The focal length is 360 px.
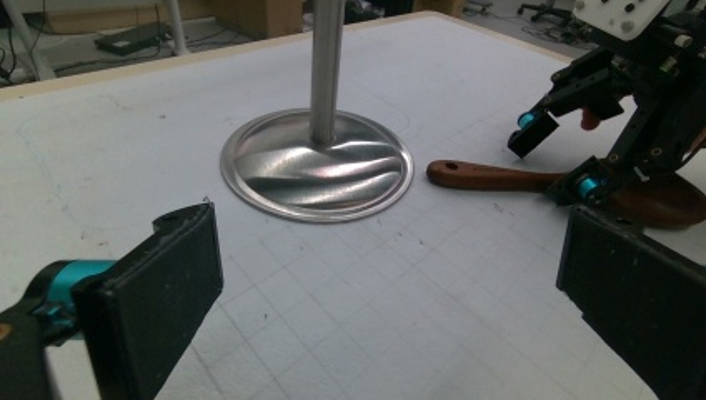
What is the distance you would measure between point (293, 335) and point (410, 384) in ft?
0.194

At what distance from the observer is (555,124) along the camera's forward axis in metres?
0.295

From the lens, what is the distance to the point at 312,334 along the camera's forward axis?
178 mm

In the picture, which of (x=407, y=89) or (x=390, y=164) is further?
(x=407, y=89)

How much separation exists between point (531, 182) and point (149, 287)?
0.277 m

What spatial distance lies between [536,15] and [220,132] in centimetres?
391.7

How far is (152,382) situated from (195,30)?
101.39 inches

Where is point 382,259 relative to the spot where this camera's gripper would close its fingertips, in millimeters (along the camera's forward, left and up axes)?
(104, -8, -28)

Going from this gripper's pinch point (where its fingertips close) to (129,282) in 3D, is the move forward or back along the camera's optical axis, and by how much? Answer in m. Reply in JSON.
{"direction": "back", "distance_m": 0.057}

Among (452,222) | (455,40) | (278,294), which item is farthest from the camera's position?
(455,40)

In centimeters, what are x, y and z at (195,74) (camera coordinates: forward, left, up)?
(37.7, 16.5, 13.2)

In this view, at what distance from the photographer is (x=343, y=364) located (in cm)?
16.9

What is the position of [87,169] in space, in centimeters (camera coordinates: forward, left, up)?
(25.1, 18.6, 2.2)

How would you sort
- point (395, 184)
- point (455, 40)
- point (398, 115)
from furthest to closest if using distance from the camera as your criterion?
point (455, 40), point (398, 115), point (395, 184)

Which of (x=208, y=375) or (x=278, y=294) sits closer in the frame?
(x=208, y=375)

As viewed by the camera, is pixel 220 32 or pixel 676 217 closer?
pixel 676 217

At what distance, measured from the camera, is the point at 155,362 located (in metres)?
0.065

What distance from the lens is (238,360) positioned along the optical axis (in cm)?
16.5

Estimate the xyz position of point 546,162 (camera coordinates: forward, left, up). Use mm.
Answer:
(318, -171, 33)

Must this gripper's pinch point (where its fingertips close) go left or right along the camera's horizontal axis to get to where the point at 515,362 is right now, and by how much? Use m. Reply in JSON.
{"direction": "right", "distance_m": 0.070}

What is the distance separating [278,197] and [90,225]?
0.368ft

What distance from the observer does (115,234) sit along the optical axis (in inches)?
8.31

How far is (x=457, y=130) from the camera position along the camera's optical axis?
343mm

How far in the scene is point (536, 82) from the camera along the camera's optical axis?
0.461 m

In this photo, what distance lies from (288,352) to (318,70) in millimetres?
174

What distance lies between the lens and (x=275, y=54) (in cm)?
44.0

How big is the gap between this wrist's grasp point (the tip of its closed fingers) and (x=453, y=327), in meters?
0.105
